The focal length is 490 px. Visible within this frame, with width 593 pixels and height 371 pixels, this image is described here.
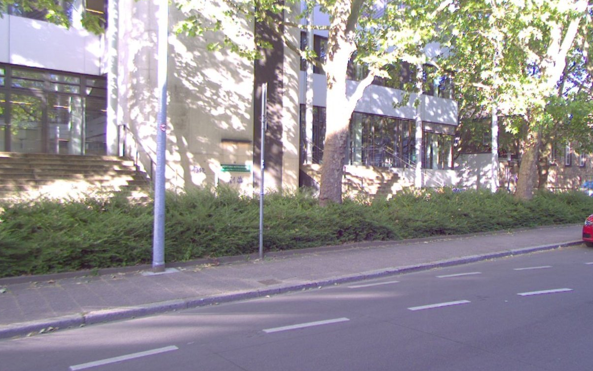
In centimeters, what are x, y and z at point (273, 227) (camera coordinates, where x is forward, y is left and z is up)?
(1001, 46, -83)

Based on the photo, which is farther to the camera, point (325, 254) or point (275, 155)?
point (275, 155)

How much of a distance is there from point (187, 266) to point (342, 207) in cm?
407

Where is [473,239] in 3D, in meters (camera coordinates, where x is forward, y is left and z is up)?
(12.61, -4.66, -1.37)

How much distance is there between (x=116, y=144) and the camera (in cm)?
1674

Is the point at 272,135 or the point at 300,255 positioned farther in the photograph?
the point at 272,135

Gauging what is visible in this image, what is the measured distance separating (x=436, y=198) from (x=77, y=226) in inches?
408

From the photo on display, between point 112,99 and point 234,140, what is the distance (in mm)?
4218

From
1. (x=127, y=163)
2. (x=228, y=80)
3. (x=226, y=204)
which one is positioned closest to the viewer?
(x=226, y=204)

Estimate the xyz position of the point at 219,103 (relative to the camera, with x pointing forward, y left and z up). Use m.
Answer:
(17.83, 2.76, 2.85)

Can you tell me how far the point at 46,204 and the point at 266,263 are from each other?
12.6ft

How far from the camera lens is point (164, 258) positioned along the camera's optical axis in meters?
8.36

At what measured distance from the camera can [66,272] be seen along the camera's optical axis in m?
7.53

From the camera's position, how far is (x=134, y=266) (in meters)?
8.11

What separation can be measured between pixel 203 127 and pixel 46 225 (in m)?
9.84

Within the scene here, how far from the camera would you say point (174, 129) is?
16960 mm

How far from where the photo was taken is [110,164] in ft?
51.9

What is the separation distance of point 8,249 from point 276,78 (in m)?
13.3

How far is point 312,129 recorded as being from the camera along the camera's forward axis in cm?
2151

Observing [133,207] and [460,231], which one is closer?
[133,207]

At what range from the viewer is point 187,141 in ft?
56.3

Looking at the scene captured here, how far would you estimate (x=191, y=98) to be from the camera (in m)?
17.2

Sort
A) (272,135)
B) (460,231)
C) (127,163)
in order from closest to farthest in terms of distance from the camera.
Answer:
(460,231) → (127,163) → (272,135)
